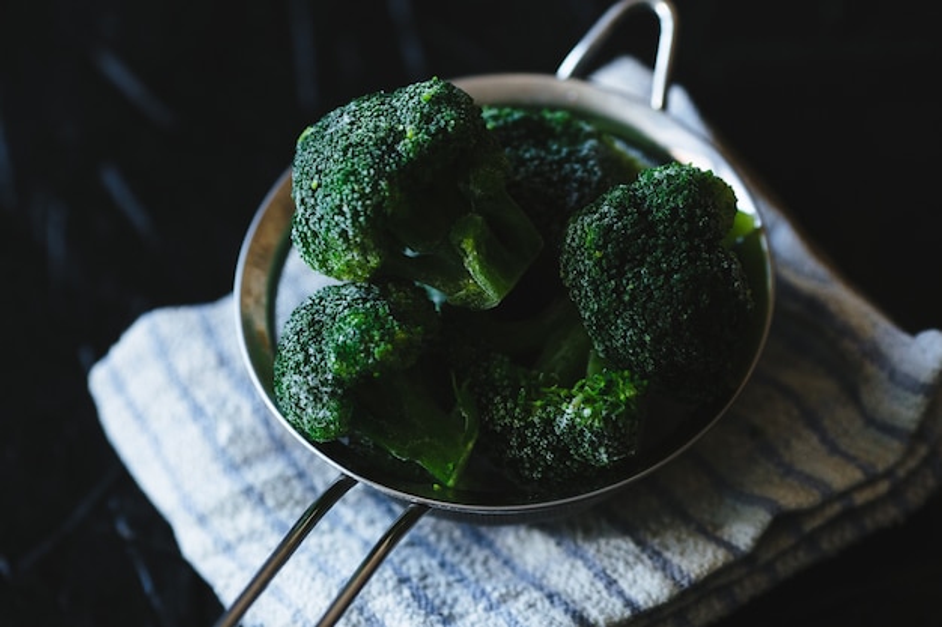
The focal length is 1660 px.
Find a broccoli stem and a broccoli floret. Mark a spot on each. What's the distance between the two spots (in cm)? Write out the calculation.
Broccoli stem: at (465, 244), depth ≈ 43.8 cm
Broccoli floret: at (410, 196), depth ≈ 43.3 cm
Difference across the image ≈ 1.9 cm
Depth difference = 43.8 − 43.3 = 0.5 cm
Total distance = √(difference across the image² + depth difference²) = √(1.9² + 0.5²) = 2.0 cm
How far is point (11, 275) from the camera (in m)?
0.581
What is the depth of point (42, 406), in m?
0.547
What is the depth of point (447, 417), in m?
0.451
